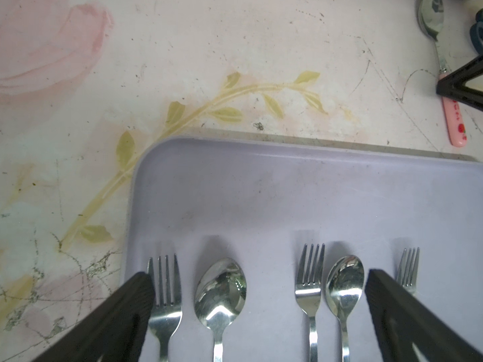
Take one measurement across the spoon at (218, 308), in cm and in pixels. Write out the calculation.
Actual size ~ 3.5 cm
Opposite edges: (194, 299), (237, 316)
Apparent size = sqrt((237 - 194)**2 + (316 - 299)**2) = 46 px
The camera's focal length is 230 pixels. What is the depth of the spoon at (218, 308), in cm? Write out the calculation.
Depth = focal length * actual size / apparent size = 230 * 3.5 / 46 = 17.5 cm
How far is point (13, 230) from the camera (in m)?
0.150
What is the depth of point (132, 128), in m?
0.178
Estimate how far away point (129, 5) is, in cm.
19.1
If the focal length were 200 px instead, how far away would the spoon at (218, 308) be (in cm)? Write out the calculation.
Depth = focal length * actual size / apparent size = 200 * 3.5 / 46 = 15.2 cm
